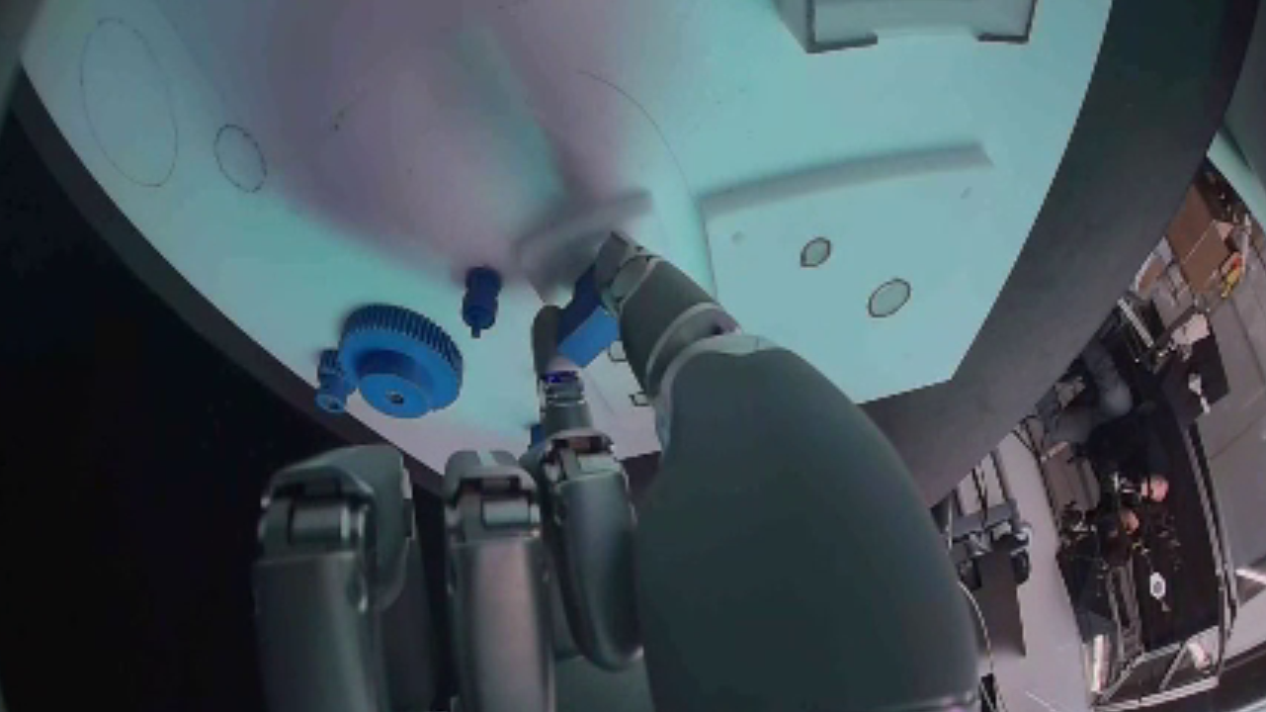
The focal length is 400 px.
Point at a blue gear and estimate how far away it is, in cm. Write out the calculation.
Position in the image: (398, 360)
Edge pixels: (400, 310), (400, 416)
Span in the image = 416 − 310 = 106 px
Actual span ≈ 4.6 cm
Depth = focal length × actual span / span in the image = 400 × 4.6 / 106 = 17.4 cm
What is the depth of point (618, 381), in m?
0.201
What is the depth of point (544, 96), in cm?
10.1
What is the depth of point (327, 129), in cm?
9.0
